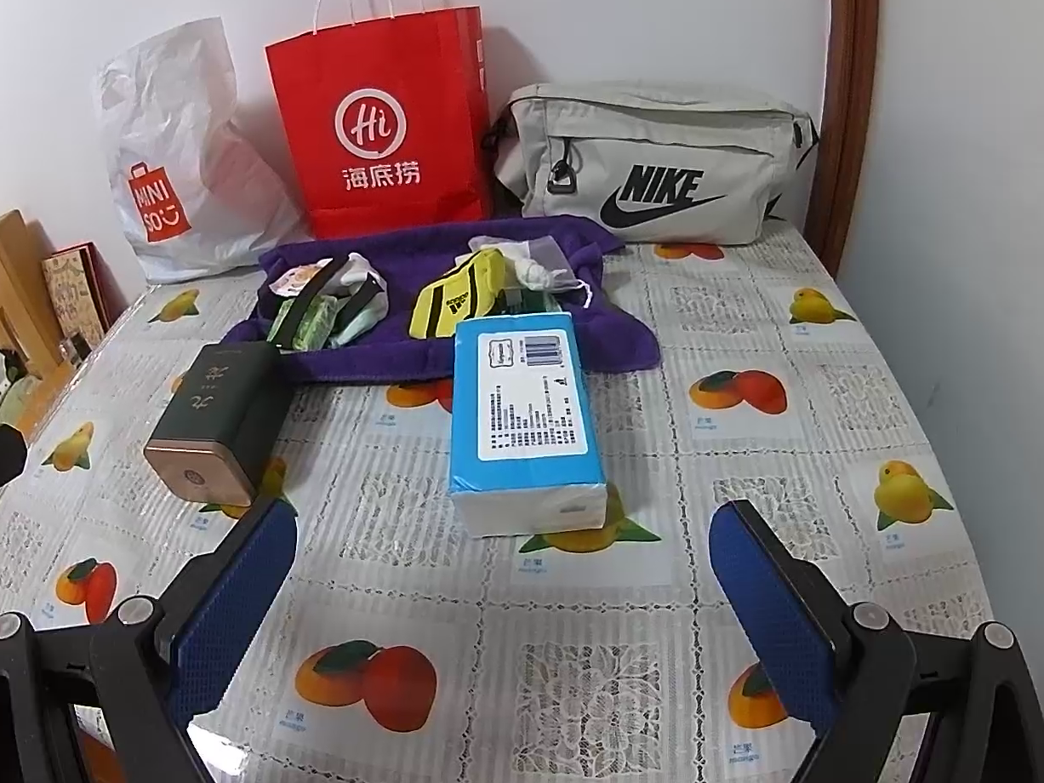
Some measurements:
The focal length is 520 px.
> Judging by the image, how wide do you think the blue box @ (523, 443) is?
Approximately 8.5 cm.
> Distance from camera: which is greater, the purple towel @ (409, 259) or the blue box @ (523, 443)?
the purple towel
> Please tell me the depth of the dark box @ (220, 424) as seen from the camera.
Roughly 32.6 cm from the viewpoint.
